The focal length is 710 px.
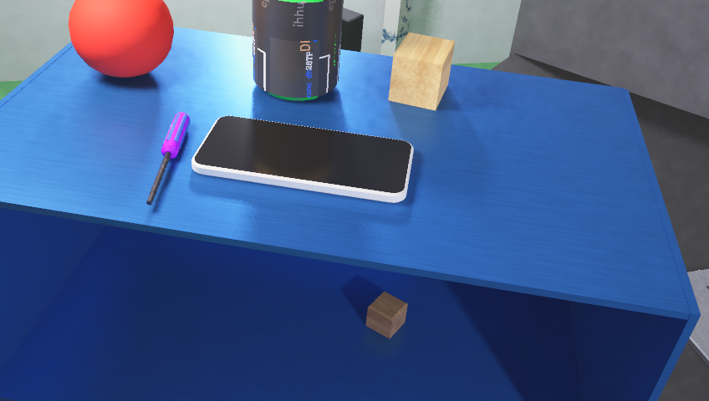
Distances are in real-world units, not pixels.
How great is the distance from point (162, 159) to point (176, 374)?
0.703 feet

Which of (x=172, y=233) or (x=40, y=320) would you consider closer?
(x=172, y=233)

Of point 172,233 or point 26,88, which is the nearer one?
point 172,233

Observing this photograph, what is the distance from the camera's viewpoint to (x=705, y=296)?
107.2 centimetres

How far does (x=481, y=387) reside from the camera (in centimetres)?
64.1

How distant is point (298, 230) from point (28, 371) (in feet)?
1.047

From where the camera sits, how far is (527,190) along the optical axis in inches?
20.47

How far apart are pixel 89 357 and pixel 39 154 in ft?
0.701

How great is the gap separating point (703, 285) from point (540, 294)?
78.2cm

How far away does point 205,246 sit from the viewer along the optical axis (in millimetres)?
769

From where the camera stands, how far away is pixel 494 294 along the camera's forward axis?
74.1 centimetres

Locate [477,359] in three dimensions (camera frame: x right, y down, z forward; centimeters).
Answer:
(11.5, 14.9, 66.7)

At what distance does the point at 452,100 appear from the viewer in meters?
0.623

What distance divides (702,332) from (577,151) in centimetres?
58.8

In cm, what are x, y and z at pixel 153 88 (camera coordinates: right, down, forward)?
(-16.9, -9.4, 60.1)

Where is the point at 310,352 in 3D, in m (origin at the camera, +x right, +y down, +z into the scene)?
(-0.040, 0.141, 0.659)

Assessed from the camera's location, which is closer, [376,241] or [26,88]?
[376,241]

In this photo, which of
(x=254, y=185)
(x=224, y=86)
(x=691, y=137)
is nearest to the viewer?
(x=254, y=185)

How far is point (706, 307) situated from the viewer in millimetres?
1055

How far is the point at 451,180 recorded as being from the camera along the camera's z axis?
522 millimetres

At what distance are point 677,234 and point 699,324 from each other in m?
0.231

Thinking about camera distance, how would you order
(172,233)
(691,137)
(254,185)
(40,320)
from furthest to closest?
1. (691,137)
2. (40,320)
3. (254,185)
4. (172,233)

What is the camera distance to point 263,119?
1.880ft
